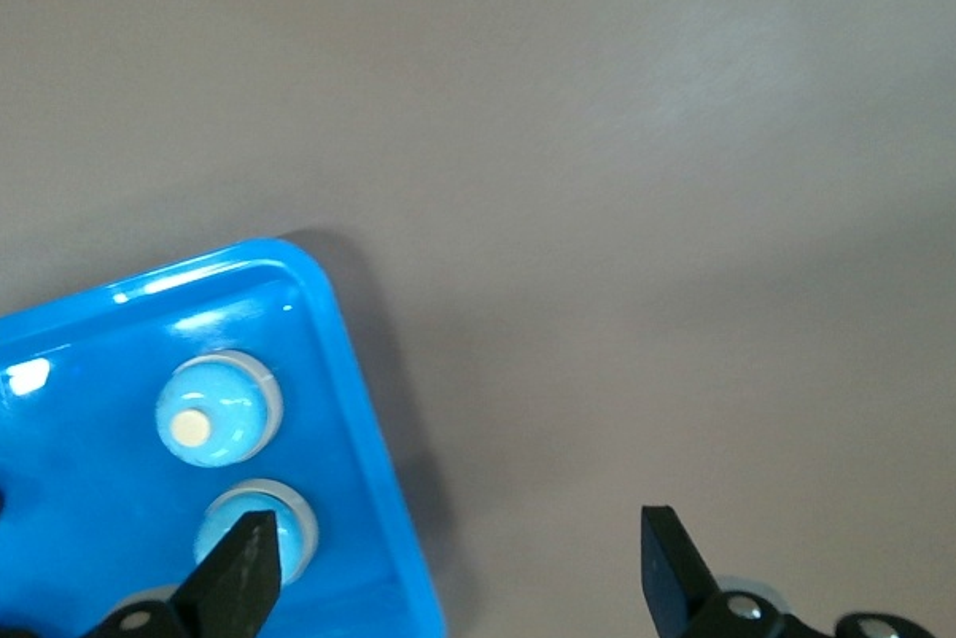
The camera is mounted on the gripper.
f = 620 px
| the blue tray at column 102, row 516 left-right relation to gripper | Left |
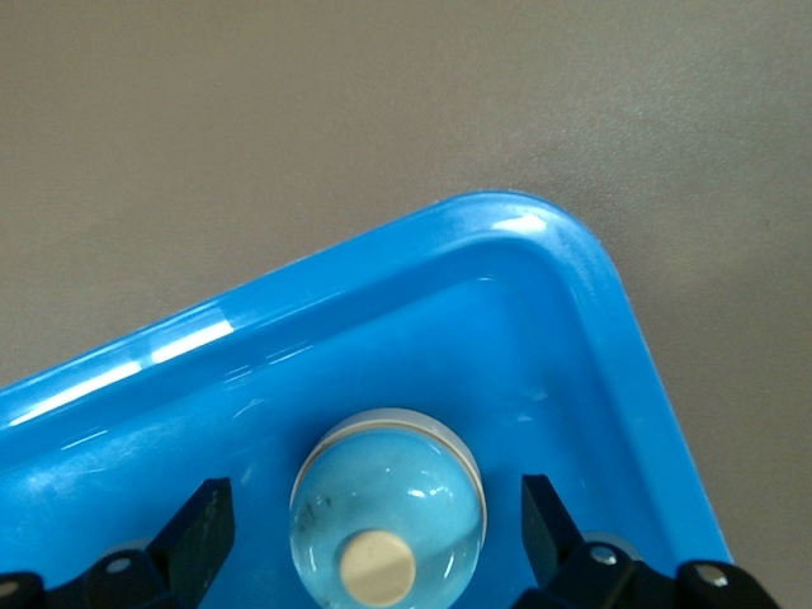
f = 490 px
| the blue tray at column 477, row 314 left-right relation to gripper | Right |
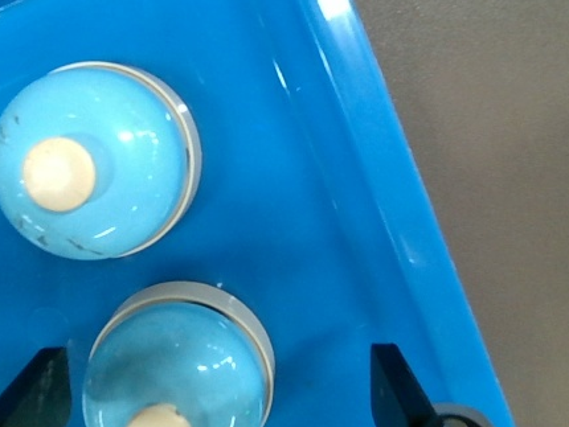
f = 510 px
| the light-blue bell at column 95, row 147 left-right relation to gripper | Left |
